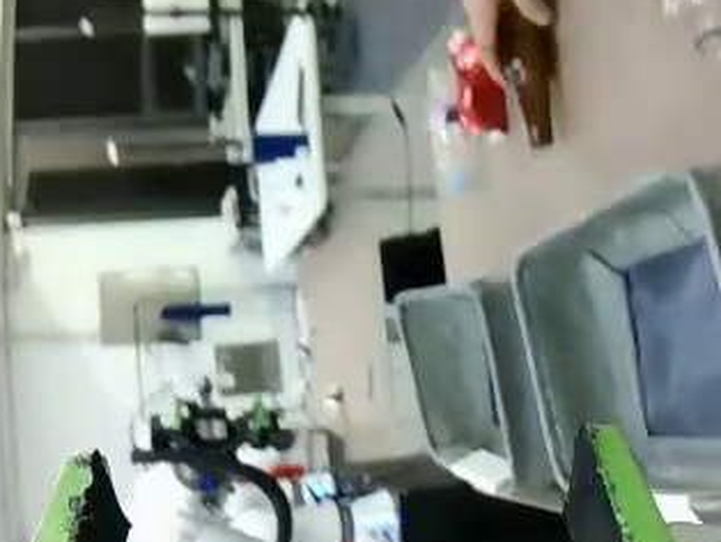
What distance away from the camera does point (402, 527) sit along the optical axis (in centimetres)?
185.9

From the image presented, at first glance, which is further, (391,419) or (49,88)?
(49,88)

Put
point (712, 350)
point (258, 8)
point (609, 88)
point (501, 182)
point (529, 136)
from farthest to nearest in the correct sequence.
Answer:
1. point (258, 8)
2. point (501, 182)
3. point (529, 136)
4. point (609, 88)
5. point (712, 350)

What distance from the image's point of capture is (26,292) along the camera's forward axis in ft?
18.36

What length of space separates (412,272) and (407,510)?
1.05 m

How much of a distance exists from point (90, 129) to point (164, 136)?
519 mm

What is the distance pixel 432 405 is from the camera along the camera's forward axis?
105.8 cm

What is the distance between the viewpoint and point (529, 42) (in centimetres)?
85.9

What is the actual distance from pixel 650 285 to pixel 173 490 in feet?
2.12

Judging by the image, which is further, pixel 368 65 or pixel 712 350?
pixel 368 65

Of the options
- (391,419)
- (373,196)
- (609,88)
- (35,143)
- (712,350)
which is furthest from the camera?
(35,143)

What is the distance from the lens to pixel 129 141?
5602 millimetres

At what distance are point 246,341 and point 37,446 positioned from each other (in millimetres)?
1661

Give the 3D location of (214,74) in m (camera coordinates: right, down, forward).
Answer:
(-0.980, -1.331, 5.522)

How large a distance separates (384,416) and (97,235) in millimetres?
4221

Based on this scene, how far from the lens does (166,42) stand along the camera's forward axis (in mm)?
5643

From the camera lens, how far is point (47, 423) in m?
5.48

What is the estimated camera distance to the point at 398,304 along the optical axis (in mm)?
1042

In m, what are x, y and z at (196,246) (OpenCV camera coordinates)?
(-1.181, -0.174, 5.970)

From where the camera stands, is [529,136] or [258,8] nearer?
[529,136]

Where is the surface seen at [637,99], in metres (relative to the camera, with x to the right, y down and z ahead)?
(0.244, -0.149, 0.701)

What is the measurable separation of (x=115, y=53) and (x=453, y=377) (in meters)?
5.12

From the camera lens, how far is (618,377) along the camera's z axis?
73.0 cm
